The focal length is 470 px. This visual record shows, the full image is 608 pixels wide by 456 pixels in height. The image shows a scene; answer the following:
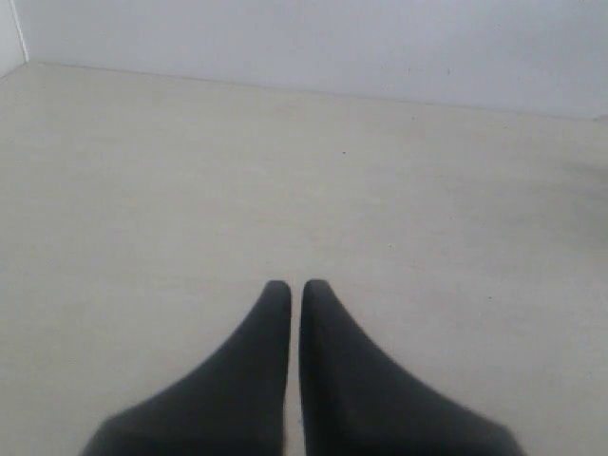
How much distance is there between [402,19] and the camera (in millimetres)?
604

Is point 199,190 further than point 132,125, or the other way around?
point 132,125

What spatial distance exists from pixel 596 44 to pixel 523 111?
11.4cm

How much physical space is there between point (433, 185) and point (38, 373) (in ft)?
1.242

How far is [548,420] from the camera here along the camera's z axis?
282 mm

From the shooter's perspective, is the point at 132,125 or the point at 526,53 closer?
the point at 132,125

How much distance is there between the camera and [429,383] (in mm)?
297

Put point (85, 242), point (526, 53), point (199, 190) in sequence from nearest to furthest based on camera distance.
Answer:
point (85, 242)
point (199, 190)
point (526, 53)

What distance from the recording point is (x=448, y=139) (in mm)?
578

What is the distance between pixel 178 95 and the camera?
631 mm

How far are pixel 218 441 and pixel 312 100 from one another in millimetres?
622

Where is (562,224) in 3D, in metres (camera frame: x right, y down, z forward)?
(0.246, 0.017, 0.446)

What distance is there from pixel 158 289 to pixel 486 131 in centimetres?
45.6

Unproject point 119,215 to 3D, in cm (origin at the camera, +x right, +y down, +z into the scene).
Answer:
(-16.2, 0.7, 41.5)

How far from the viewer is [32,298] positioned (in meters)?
0.332

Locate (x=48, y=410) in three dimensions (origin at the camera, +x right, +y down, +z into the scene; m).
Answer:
(-0.143, 0.115, 0.267)

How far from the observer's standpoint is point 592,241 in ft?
1.406

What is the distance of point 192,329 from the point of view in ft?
1.047

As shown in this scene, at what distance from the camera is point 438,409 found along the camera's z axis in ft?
0.202

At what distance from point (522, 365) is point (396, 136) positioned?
32.6 centimetres

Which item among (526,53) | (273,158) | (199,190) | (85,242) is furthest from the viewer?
(526,53)

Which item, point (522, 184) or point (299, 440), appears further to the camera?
point (522, 184)

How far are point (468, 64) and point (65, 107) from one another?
522mm
